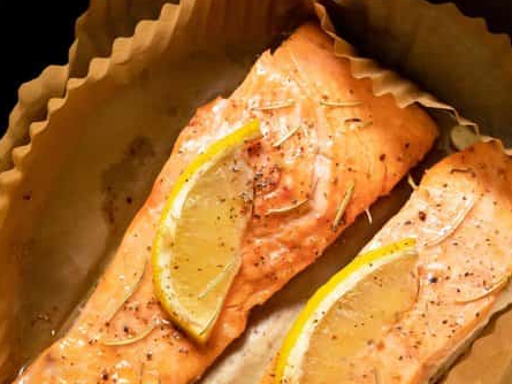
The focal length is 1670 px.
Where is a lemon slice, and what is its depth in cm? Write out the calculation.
Position in the image: (205, 233)
Opposite edges: (180, 328), (232, 131)
Size in the image = √((232 - 180)² + (328 - 131)²) = 204 px
Real size ≈ 5.8 cm
Distance from the camera = focal length · real size / size in the image = 1670 · 5.8 / 204 = 47.5 cm
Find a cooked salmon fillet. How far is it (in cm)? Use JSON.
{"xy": [279, 245], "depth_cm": 48.5}
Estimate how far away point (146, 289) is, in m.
0.484
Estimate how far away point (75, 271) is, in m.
0.497
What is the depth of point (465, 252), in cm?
47.7
